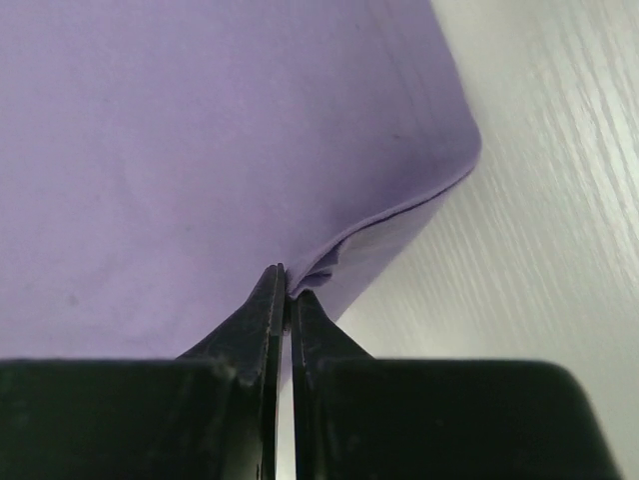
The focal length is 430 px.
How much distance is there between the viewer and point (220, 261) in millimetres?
223

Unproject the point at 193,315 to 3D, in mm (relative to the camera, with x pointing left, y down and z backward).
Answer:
(71, 42, -239)

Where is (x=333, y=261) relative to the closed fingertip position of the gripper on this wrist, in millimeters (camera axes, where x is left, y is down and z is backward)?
(-16, -9, -30)

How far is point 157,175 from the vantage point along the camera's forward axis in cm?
22.3

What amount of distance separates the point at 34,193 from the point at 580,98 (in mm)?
289

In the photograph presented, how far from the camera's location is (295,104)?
0.19 metres

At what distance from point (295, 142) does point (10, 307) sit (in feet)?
0.83

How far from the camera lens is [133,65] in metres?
0.21

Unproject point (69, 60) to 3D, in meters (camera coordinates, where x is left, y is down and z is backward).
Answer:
(0.134, -0.096, -0.223)

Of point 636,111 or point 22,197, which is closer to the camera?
point 636,111

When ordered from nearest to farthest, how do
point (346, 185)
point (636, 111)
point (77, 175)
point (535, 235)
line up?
point (636, 111) → point (535, 235) → point (346, 185) → point (77, 175)

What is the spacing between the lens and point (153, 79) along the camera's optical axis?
0.686ft

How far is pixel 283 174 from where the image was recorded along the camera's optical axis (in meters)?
0.20

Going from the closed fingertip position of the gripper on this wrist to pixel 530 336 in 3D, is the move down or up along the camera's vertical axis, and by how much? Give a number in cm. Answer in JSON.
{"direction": "down", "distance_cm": 2.2}

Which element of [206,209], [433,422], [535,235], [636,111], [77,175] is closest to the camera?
[433,422]

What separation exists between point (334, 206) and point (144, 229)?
11.3cm

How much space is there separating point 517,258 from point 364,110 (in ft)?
0.28

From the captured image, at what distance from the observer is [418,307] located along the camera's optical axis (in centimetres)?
19.2

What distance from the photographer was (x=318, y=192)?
0.20 m

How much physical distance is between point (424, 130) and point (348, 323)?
0.306 ft

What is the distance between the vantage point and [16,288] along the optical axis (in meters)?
0.29

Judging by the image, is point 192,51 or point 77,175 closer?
point 192,51

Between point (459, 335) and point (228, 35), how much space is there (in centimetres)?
16.7

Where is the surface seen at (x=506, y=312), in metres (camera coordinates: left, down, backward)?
(-0.076, 0.030, -0.180)

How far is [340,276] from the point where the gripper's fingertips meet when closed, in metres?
0.04

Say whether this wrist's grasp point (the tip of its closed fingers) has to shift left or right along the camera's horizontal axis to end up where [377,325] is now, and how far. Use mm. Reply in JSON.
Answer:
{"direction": "right", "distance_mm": 37}

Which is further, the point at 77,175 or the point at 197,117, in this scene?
the point at 77,175
